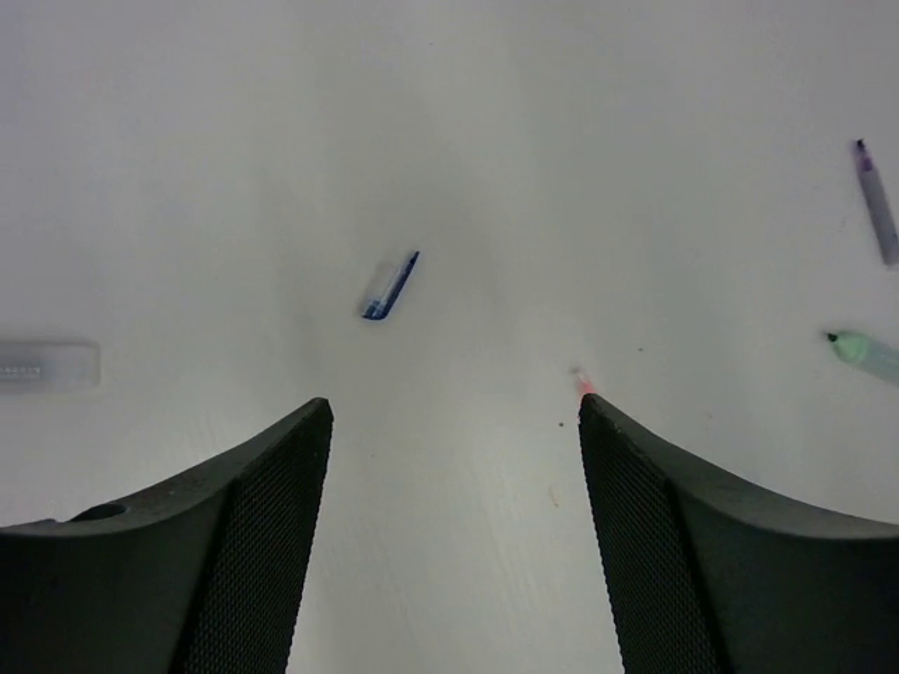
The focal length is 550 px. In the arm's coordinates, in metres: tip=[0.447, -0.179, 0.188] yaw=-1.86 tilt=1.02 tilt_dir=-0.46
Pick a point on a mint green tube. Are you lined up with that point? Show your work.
Mint green tube: pixel (857, 350)
Going straight down, the gripper lands at: (373, 406)
Offset right in the picture ~ 0.355 m
Offset up in the picture ~ 0.038 m
Picture right, in the arm's axes = (cos(yaw), sin(yaw)) = (cos(-1.86), sin(-1.86)) = (-0.285, -0.958)
Picture up, in the arm's axes = (-sin(yaw), cos(yaw)) = (0.958, -0.285)
Move = offset right * picture right + offset up * picture up = 0.355 * (-0.285, -0.958) + 0.038 * (0.958, -0.285) = (-0.065, -0.351) m
Target = tip + move = (0.447, -0.179) + (-0.065, -0.351) = (0.382, -0.530) m
Distance to move = sqrt((-0.065)**2 + (-0.351)**2) = 0.357 m
Lined up (within 0.02 m)? 0.357 >= 0.02, so no
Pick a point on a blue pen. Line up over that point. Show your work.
Blue pen: pixel (385, 288)
Going straight down, the gripper lands at: (373, 406)
Offset right in the picture ~ 0.005 m
Offset up in the picture ~ 0.068 m
Picture right, in the arm's axes = (cos(yaw), sin(yaw)) = (cos(-1.86), sin(-1.86)) = (-0.285, -0.958)
Picture up, in the arm's axes = (-sin(yaw), cos(yaw)) = (0.958, -0.285)
Move = offset right * picture right + offset up * picture up = 0.005 * (-0.285, -0.958) + 0.068 * (0.958, -0.285) = (0.064, -0.024) m
Target = tip + move = (0.447, -0.179) + (0.064, -0.024) = (0.511, -0.203) m
Distance to move = sqrt(0.064**2 + (-0.024)**2) = 0.068 m
Lined up before moving (within 0.02 m)? 0.068 >= 0.02, so no
